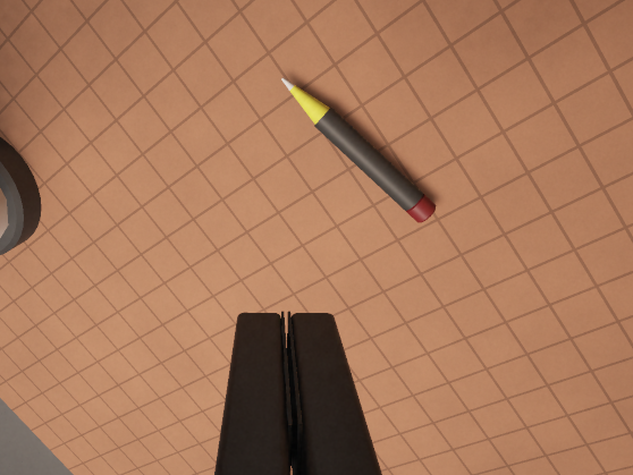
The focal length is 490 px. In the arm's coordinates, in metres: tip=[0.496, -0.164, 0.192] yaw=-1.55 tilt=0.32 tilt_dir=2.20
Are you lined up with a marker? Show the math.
Marker: at (364, 155)
Going straight down, the gripper lands at: (358, 150)
Error right in the picture ≈ 0.004 m
Error up in the picture ≈ -0.003 m
Picture right, in the arm's axes = (cos(yaw), sin(yaw)) = (cos(-1.55), sin(-1.55)) = (0.021, -1.000)
Picture up, in the arm's axes = (-sin(yaw), cos(yaw)) = (1.000, 0.021)
Move = error right × picture right + error up × picture up = 0.004 × (0.021, -1.000) + (-0.003) × (1.000, 0.021) = (-0.003, -0.004) m
New position = tip + move = (0.496, -0.164) + (-0.003, -0.004) = (0.493, -0.168) m
Distance to move = √((-0.003)² + (-0.004)²) = 0.005 m
Lined up (within 0.02 m)? 0.005 < 0.02, so yes
